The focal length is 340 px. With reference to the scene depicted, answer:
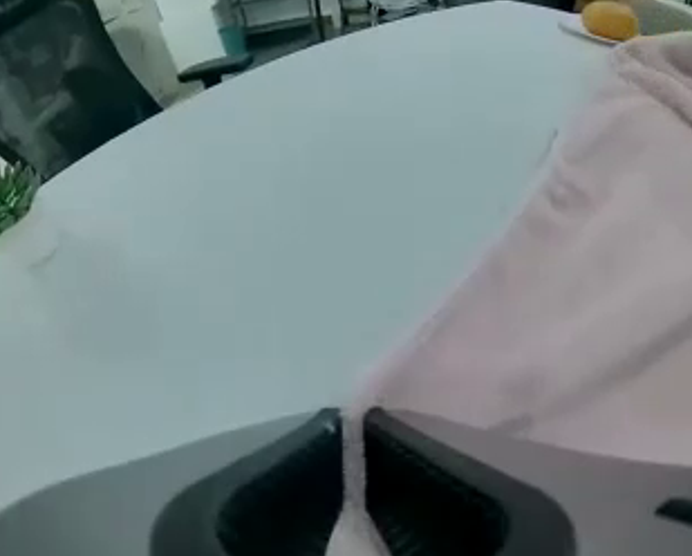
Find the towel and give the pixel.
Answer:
[679,283]

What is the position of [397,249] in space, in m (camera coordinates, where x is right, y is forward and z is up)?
(0.031, 0.201, 0.017)

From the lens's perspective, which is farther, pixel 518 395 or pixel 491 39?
pixel 491 39

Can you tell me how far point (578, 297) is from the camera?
0.156 metres

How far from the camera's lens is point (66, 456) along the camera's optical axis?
0.145 metres

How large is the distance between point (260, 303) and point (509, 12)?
67.0 centimetres

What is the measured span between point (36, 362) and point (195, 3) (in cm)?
312.0

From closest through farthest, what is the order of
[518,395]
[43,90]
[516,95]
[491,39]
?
[518,395] → [516,95] → [491,39] → [43,90]

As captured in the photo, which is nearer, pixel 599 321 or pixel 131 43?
pixel 599 321

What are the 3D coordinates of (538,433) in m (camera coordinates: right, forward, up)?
(0.086, 0.135, -0.071)

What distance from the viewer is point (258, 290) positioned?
196 mm

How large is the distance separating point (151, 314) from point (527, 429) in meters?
0.215

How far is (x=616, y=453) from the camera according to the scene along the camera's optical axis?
12.7 cm

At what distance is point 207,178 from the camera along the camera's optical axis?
0.268 m

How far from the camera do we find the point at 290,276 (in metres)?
0.199

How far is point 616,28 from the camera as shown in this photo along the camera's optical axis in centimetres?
34.5

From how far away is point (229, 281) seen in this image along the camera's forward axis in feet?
0.664
